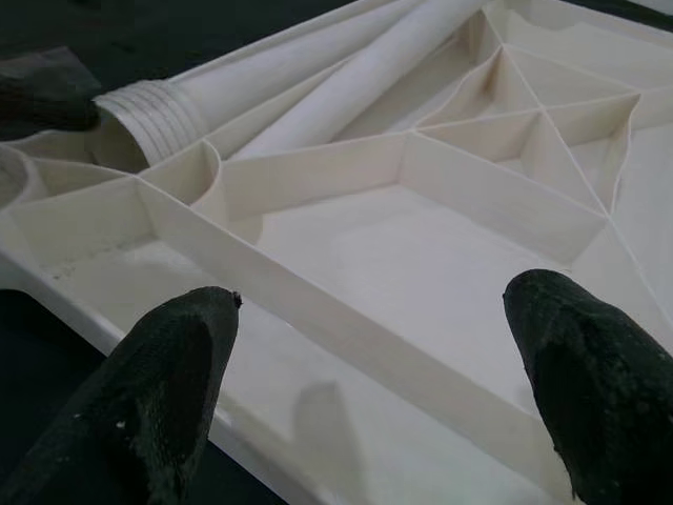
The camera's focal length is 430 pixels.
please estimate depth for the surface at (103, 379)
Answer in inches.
approximately 2.5 inches
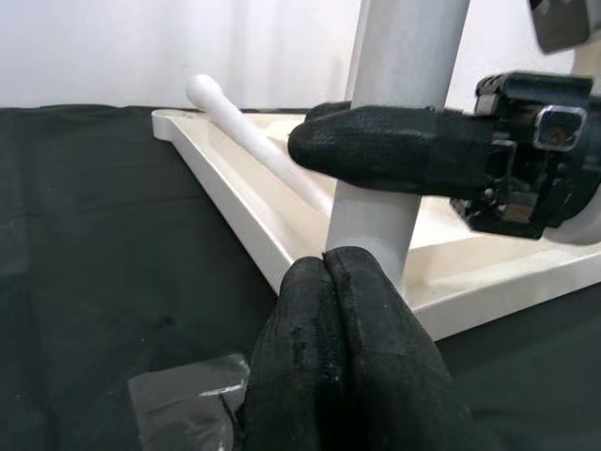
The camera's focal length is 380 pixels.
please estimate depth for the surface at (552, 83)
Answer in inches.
approximately 4.8 inches
